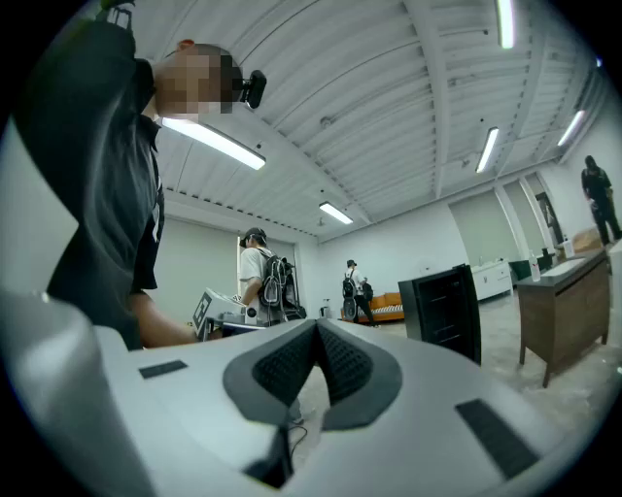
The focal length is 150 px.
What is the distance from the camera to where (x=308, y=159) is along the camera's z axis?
184.3 centimetres

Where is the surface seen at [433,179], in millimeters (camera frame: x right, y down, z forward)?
(2518, -1484, 2488)

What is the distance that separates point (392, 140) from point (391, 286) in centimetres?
316.6

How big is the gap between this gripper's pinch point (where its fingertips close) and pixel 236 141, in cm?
173.8

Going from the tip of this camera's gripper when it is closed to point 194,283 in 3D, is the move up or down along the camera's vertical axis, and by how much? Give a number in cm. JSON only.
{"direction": "down", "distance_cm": 58.1}

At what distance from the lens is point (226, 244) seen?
2.764 metres

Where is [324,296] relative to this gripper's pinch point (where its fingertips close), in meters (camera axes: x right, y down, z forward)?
(0.241, 1.455, 4.314)

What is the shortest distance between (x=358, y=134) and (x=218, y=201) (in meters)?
2.575

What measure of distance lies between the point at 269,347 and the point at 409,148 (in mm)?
2759

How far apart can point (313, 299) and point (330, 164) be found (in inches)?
133.63

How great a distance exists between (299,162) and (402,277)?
3358mm

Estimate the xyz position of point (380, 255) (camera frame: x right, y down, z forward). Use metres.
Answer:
(1.692, 0.206, 3.711)

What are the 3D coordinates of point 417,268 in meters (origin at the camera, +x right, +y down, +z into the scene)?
(2.431, 0.493, 3.129)

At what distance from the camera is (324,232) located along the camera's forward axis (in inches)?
181.38

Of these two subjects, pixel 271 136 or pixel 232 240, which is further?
pixel 232 240

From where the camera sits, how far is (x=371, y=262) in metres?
3.820

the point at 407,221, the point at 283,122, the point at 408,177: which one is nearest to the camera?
the point at 283,122

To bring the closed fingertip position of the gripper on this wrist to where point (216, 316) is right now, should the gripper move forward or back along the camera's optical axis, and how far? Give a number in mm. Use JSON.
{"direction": "forward", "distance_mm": 59}

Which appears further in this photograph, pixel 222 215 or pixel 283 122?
pixel 222 215

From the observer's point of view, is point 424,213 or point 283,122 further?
point 424,213

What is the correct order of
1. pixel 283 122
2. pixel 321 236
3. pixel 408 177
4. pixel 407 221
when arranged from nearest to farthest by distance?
pixel 283 122, pixel 408 177, pixel 407 221, pixel 321 236

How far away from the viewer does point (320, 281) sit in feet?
14.631

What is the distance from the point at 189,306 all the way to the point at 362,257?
160.81 inches

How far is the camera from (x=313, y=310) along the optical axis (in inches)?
154.59

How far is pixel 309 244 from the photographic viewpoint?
179.40 inches

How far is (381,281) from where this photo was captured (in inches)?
141.05

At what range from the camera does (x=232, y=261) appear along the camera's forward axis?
2.789 metres
